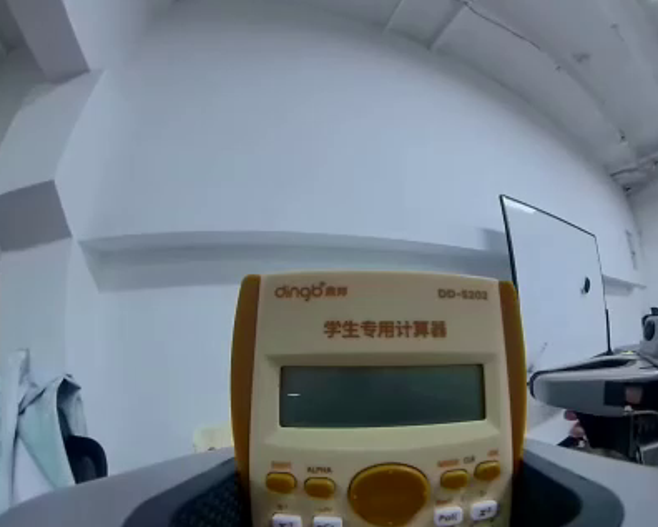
distance the surface at (447,353) to the surface at (260,148) (m): 1.096
the surface at (180,275) distance to camera (m): 0.959
the surface at (351,185) depth estimate (m): 1.050
nearer item, the surface at (447,353) vs the surface at (319,205): surface at (447,353)
